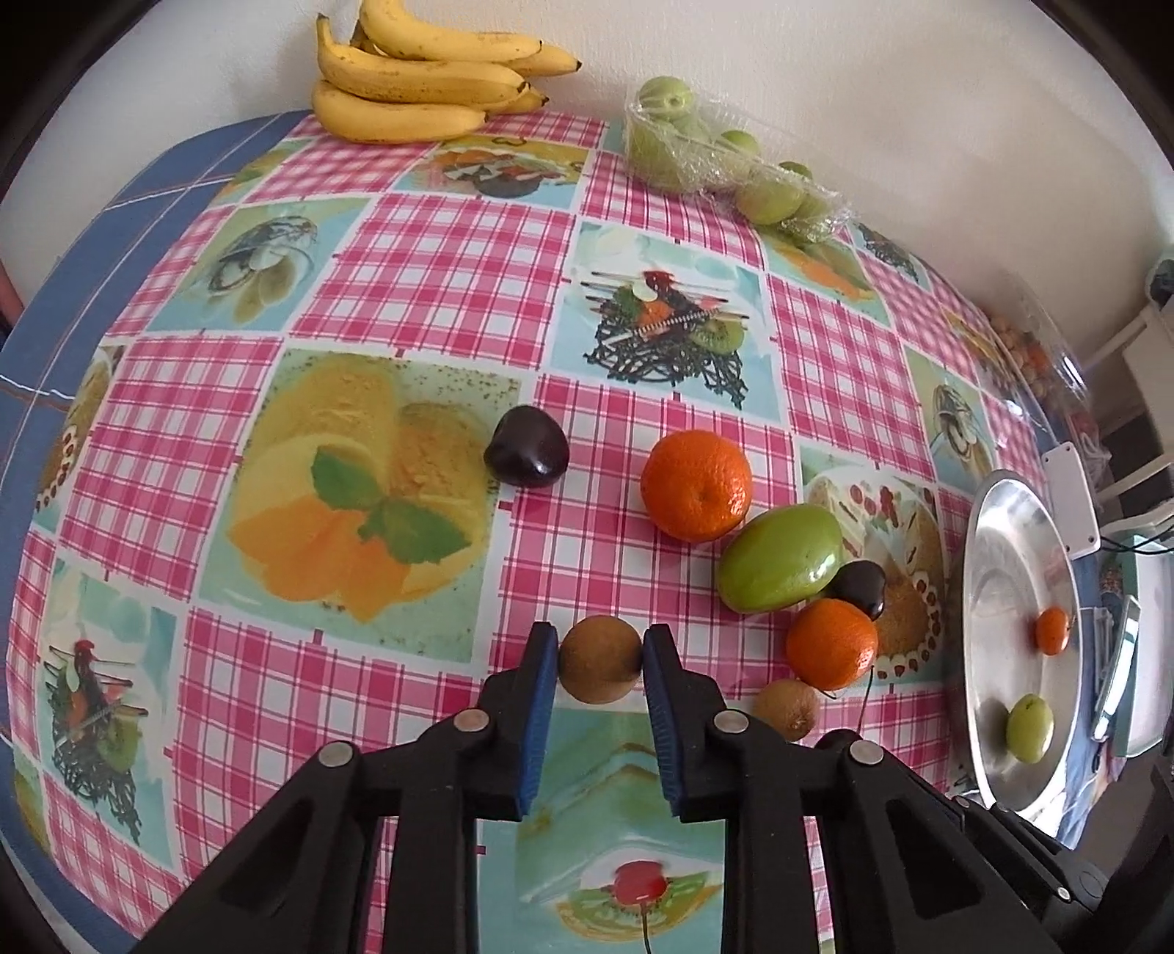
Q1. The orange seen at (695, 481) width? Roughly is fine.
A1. Side to side, the width of the orange seen at (695, 481) is about 4 cm.

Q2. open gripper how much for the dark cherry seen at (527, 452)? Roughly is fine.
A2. The real-world width of the dark cherry seen at (527, 452) is close to 3 cm.

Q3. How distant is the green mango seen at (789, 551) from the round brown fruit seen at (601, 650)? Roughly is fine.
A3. The green mango seen at (789, 551) lies at a distance from the round brown fruit seen at (601, 650) of about 7 cm.

